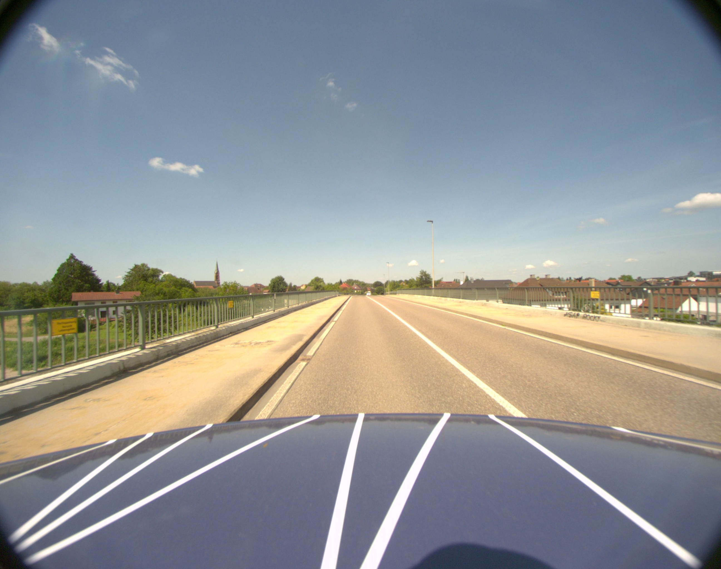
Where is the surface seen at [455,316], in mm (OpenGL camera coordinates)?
(4748, -1469, -12891)

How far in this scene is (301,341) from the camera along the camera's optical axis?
23.6 feet

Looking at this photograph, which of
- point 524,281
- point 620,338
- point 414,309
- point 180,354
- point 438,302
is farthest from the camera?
point 524,281

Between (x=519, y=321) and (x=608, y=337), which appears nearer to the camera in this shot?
(x=608, y=337)

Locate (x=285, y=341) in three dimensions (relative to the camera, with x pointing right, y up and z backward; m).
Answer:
(-2.17, -1.56, -7.24)

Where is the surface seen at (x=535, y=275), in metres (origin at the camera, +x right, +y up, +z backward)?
(33.66, 2.37, -49.04)

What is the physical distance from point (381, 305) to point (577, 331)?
15580 millimetres

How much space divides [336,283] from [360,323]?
59543 mm

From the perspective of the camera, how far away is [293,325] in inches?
400

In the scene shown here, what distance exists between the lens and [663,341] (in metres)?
5.95

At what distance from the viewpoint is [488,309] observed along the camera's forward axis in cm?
1401

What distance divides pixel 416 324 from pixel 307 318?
17.2ft

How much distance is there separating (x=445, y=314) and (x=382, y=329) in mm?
5587

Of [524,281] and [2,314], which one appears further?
[2,314]

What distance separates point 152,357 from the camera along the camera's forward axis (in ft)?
16.0

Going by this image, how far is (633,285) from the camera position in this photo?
79.7 m

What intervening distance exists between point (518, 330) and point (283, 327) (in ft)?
26.9

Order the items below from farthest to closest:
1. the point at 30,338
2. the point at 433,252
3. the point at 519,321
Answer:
the point at 433,252 → the point at 519,321 → the point at 30,338

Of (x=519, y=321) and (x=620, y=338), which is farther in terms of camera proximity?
(x=519, y=321)

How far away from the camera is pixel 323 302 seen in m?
25.9

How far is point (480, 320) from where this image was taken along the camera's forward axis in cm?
1063

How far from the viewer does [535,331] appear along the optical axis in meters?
7.67

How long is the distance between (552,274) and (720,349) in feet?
173
